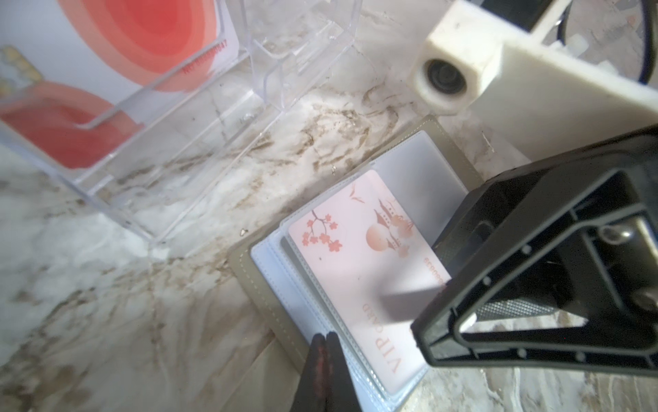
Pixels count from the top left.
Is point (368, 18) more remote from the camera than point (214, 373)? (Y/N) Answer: Y.
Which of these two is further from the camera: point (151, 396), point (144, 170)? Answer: The more distant is point (144, 170).
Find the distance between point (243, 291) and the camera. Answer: Its depth is about 10.8 cm.
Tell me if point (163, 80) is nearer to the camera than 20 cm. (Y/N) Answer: Y.
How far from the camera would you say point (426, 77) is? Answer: Around 11.0 cm.
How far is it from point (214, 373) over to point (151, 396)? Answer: It's about 2.2 cm.
